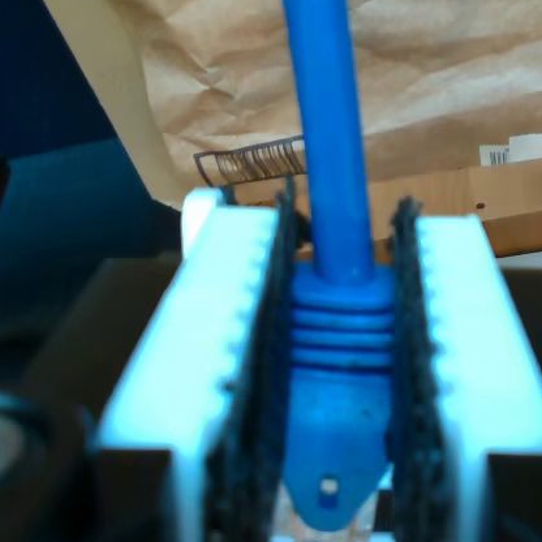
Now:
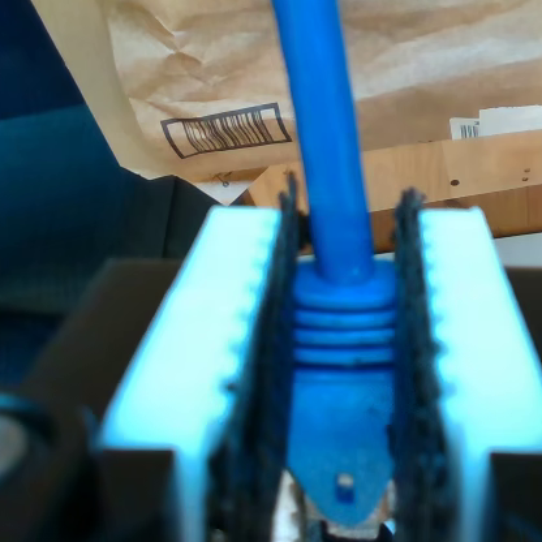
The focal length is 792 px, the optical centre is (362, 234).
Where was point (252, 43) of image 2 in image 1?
[284, 77]
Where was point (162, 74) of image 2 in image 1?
[195, 109]
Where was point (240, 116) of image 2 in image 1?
[271, 148]
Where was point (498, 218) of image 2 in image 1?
[516, 235]
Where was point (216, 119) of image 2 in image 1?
[248, 151]
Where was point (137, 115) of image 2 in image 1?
[170, 149]
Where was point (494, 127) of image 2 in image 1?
[523, 153]
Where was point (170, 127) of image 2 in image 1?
[202, 160]
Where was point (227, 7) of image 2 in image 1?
[259, 42]
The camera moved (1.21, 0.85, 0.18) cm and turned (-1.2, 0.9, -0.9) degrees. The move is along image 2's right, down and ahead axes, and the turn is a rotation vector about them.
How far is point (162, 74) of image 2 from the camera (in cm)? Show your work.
In image 1: (195, 109)
Lens distortion: small
Without the rotation = (195, 109) rotated by (1.2, -0.9, 0.9) degrees = (183, 89)
Parallax in x = 183 - 162 = 21 px
Pixels from centre = 183 - 362 = -179 px
Depth = (focal length · move right - pixels from centre · move ahead) / parallax = (792 · 1.21 - (-179) · 0.18) / 21 = (958.32 - (-32.22)) / 21 = 990.54 / 21 = 47.2 cm
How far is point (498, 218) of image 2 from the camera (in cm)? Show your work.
In image 1: (516, 235)
Lens distortion: small
Without the rotation = (516, 235) rotated by (1.2, -0.9, 0.9) degrees = (503, 221)
Parallax in x = 503 - 498 = 5 px, too small to triangulate
Depth by eye ≈ 218.8 cm
